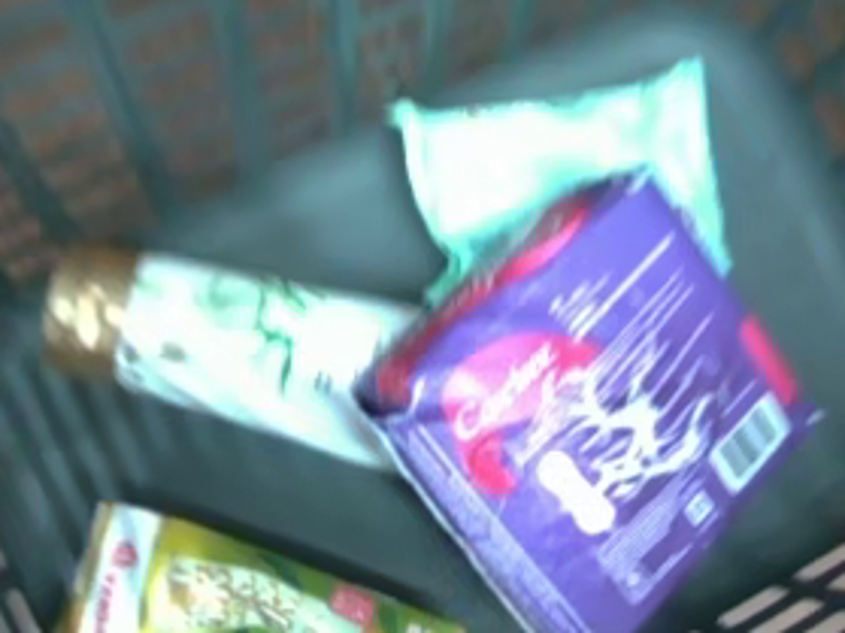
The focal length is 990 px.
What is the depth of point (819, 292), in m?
0.414
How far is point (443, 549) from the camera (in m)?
0.383
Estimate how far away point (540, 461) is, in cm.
30.8
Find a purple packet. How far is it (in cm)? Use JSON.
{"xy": [579, 401], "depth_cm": 31.1}
